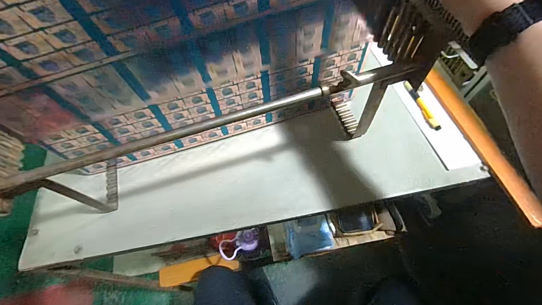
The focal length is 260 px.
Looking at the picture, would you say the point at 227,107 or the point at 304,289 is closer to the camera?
the point at 227,107

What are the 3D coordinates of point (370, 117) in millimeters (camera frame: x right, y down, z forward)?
(157, -56, 418)

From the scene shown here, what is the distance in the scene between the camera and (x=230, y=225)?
0.431 metres

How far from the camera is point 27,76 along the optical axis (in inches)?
10.83

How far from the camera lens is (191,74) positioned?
0.344 metres

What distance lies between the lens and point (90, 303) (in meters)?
1.124

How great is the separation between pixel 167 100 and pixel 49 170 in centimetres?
16.0

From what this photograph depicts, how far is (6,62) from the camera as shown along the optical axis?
0.257 metres

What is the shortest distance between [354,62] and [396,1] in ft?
0.389

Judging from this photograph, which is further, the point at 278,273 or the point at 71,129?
the point at 278,273

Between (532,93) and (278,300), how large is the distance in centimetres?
114.0

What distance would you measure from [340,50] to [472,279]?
0.516 metres

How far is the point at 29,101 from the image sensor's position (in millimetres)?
312

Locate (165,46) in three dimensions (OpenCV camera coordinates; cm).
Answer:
(-11.8, -11.9, 29.5)

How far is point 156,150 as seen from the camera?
47.1cm

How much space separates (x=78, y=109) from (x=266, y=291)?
83.0cm

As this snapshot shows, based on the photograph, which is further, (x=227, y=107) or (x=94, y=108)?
(x=227, y=107)

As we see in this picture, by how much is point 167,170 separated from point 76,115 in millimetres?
161

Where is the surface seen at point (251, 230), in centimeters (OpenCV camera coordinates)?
(-5.3, 22.0, 74.0)

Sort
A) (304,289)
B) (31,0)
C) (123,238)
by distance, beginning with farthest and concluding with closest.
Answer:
(304,289) → (123,238) → (31,0)

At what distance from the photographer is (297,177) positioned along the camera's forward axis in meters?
0.461

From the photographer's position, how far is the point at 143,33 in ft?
0.898

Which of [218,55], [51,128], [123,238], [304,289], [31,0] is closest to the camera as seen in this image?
[31,0]
